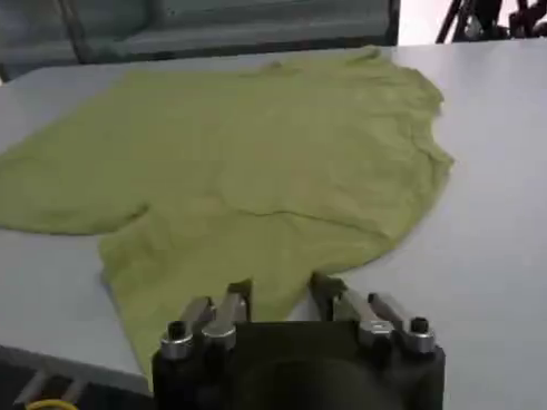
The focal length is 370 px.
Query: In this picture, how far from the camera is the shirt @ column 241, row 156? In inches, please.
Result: About 13.7 inches.
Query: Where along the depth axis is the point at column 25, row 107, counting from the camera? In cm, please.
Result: About 53.6 centimeters.
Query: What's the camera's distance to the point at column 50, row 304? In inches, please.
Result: About 9.3 inches.
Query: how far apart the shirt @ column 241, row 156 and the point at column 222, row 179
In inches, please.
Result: About 1.6 inches.
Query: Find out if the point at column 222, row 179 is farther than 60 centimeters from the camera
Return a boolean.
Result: False
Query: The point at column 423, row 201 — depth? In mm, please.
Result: About 269 millimeters.
